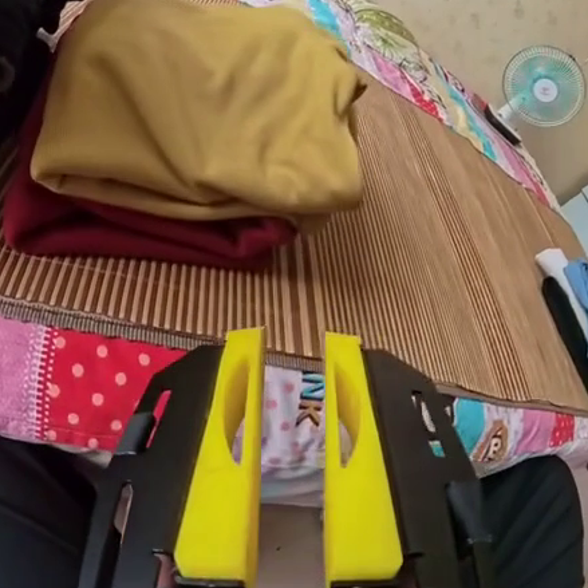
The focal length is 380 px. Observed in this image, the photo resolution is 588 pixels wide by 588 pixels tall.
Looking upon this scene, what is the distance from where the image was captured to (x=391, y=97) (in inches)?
41.41

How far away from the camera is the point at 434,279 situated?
605 mm

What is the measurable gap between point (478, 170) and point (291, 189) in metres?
1.058

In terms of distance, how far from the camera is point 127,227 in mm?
307

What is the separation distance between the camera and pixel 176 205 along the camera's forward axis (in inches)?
11.93

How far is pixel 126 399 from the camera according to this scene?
27.7cm

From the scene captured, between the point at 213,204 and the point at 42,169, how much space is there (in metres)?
0.141

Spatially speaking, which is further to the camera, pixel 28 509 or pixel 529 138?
pixel 529 138

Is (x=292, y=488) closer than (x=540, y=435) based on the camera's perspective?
Yes

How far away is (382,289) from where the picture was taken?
51.2 cm

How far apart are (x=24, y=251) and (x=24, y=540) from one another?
230 millimetres

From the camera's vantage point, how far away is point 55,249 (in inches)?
11.42

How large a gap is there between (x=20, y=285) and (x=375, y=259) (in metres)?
0.444

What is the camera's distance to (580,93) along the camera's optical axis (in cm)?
149.7

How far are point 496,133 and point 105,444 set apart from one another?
211.4 centimetres

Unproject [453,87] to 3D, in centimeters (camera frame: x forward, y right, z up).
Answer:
(175.8, 83.2, 112.0)

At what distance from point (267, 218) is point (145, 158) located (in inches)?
4.93

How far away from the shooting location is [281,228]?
0.355 m

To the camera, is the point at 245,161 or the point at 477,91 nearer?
the point at 245,161

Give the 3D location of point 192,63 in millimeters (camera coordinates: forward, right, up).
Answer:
(280, -84, 194)

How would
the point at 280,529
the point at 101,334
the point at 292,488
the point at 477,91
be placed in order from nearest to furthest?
the point at 101,334
the point at 292,488
the point at 280,529
the point at 477,91

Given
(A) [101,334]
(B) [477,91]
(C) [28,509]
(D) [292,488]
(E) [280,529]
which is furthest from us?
(B) [477,91]

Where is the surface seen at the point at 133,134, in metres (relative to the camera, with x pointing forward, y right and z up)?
(0.261, -0.121, 0.123)
